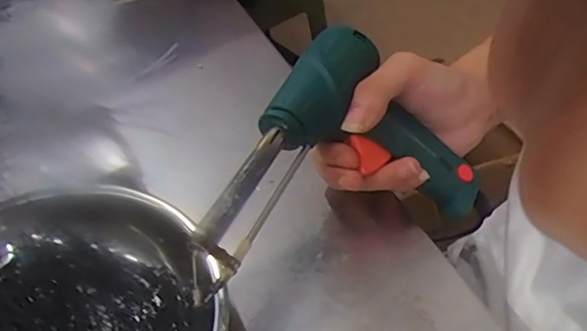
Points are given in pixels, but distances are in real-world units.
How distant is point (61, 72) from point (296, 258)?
0.261 meters

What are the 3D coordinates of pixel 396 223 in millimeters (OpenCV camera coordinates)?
(71, 40, 382)

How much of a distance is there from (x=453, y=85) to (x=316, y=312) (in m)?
0.163

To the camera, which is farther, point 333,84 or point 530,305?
point 530,305

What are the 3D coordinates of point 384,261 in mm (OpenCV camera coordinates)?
(58, 61, 351)

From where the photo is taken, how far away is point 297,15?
1178mm

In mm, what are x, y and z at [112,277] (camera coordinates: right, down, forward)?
(-107, 67, 327)

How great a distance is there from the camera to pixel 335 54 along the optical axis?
1.097 ft

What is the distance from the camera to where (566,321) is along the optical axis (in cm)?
34.4

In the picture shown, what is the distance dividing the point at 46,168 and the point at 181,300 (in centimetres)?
17.8

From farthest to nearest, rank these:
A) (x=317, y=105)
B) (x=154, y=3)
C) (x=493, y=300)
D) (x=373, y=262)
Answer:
(x=154, y=3) > (x=493, y=300) > (x=373, y=262) > (x=317, y=105)

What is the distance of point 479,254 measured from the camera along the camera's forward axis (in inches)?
16.60

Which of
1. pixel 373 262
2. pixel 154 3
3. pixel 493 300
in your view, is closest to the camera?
pixel 373 262

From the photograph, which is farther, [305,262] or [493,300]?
[493,300]

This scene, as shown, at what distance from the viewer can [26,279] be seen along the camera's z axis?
32.6cm

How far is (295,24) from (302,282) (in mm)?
919

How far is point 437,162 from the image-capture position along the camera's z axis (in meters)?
0.356

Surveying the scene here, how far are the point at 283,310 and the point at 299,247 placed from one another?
0.044 meters

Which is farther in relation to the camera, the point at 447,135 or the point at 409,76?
the point at 447,135

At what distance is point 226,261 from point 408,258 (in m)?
0.138

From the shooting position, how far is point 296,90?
31.6 cm

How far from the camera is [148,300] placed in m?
0.318

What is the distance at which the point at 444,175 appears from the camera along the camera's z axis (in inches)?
14.11
